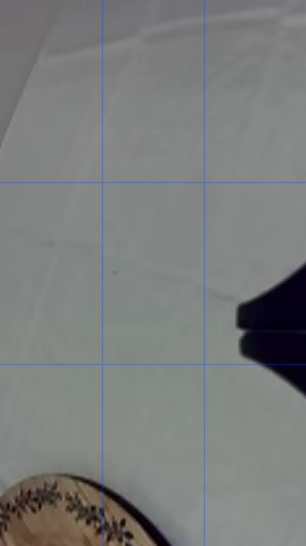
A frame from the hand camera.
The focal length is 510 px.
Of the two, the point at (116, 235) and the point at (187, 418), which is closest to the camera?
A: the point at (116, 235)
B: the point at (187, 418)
B
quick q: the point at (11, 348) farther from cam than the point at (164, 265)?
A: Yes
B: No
A
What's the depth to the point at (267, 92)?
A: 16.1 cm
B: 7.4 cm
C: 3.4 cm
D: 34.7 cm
D
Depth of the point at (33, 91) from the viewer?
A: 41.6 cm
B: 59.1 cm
B
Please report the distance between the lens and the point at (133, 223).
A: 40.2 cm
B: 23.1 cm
A
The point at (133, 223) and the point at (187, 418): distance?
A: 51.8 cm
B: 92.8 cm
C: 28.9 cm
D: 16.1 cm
D
